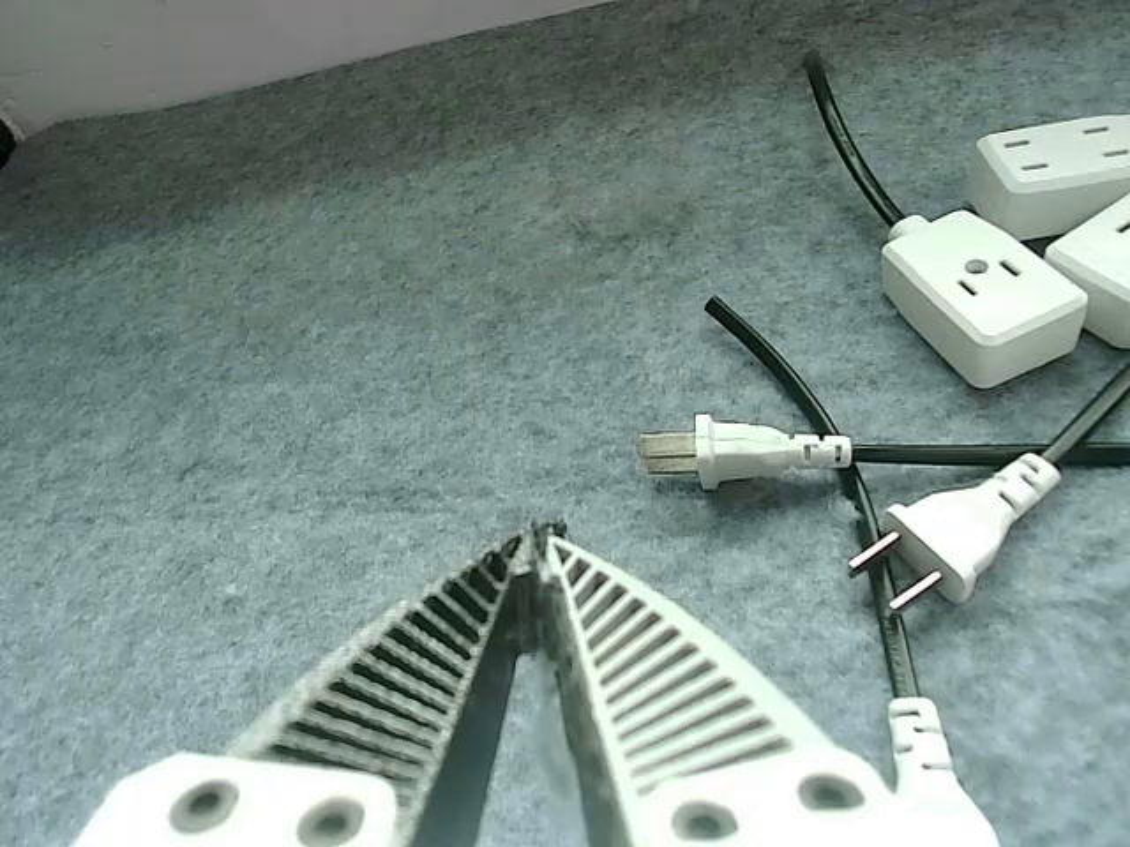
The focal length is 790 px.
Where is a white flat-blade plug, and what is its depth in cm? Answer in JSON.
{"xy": [733, 450], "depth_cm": 20.0}
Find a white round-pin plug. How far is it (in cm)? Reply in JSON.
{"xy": [945, 539], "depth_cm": 17.7}
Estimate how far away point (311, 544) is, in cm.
24.5
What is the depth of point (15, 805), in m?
0.219
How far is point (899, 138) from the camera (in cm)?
28.1
